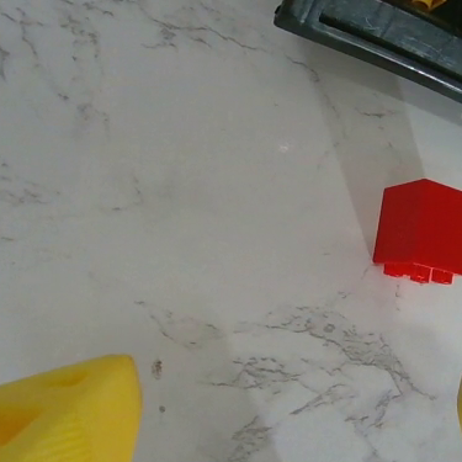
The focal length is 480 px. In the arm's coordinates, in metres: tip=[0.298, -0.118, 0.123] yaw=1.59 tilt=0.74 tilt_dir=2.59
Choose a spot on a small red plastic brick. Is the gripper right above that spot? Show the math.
Small red plastic brick: at (425, 228)
Where the gripper would land: (178, 325)
Offset right in the image ≈ 0.100 m
Offset up in the image ≈ 0.042 m
Image right, in the arm's axes = (cos(yaw), sin(yaw)) = (cos(1.59), sin(1.59)) = (-0.019, 1.000)
Image up, in the arm's axes = (-sin(yaw), cos(yaw)) = (-1.000, -0.019)
Move = offset right · image right + offset up · image up = 0.100 · (-0.019, 1.000) + 0.042 · (-1.000, -0.019) = (-0.044, 0.099) m
New position = tip + move = (0.298, -0.118) + (-0.044, 0.099) = (0.254, -0.019) m
Distance to move = √((-0.044)² + 0.099²) = 0.108 m
Lined up (within 0.02 m)? 0.108 ≥ 0.02, so no
